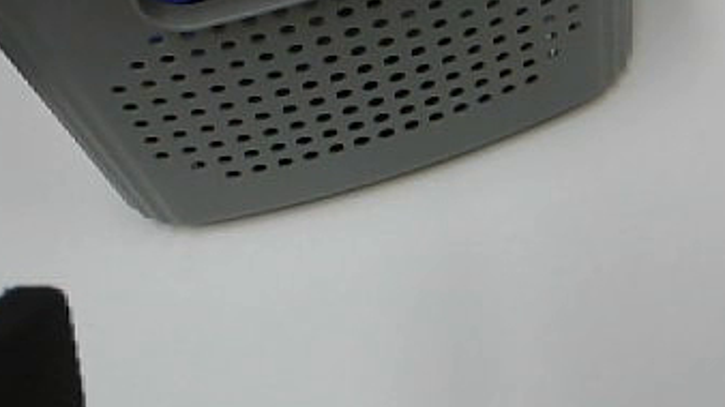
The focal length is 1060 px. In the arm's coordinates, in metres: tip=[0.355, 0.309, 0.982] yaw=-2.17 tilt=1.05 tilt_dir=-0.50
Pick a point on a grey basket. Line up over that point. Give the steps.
Grey basket: at (357, 73)
Where the gripper would land: below the image
Error right in the image ≈ -0.069 m
Error up in the image ≈ 0.190 m
Image right, in the arm's axes = (cos(yaw), sin(yaw)) = (cos(-2.17), sin(-2.17)) = (-0.564, -0.826)
Image up, in the arm's axes = (-sin(yaw), cos(yaw)) = (0.826, -0.564)
Move = error right × image right + error up × image up = -0.069 × (-0.564, -0.826) + 0.190 × (0.826, -0.564) = (0.196, -0.050) m
Target = tip + move = (0.355, 0.309) + (0.196, -0.050) = (0.551, 0.259) m
Length of the move = √(0.196² + (-0.050)²) = 0.202 m
Lined up before the move (within 0.02 m)? 0.202 ≥ 0.02, so no
